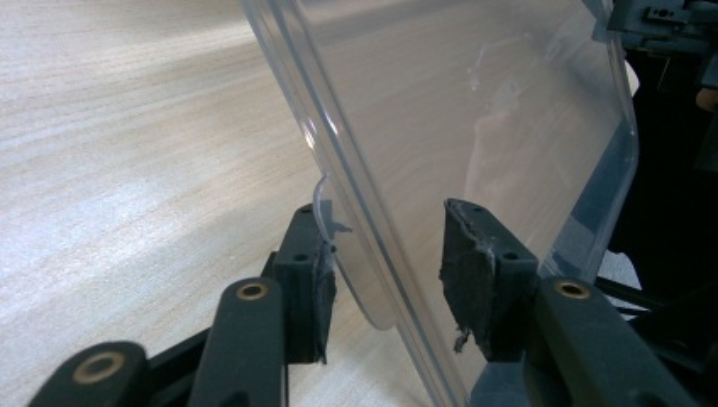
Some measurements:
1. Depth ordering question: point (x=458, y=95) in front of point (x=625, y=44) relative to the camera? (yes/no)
yes
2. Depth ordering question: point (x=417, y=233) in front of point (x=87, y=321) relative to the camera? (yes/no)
no
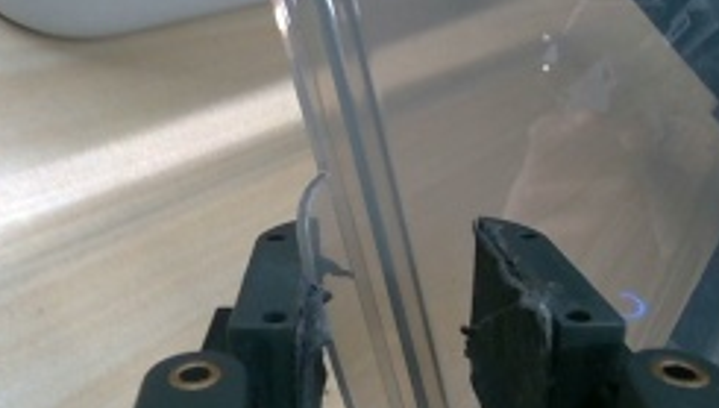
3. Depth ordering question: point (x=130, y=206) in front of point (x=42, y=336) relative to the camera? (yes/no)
no
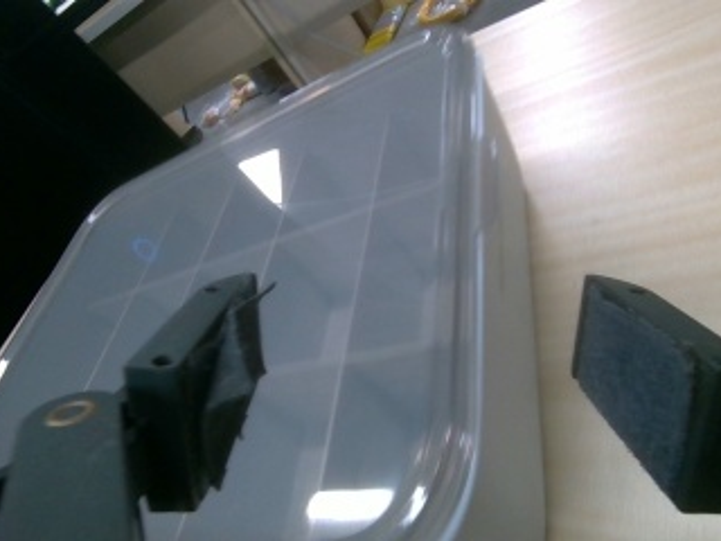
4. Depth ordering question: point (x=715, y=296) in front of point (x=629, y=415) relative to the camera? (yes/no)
no
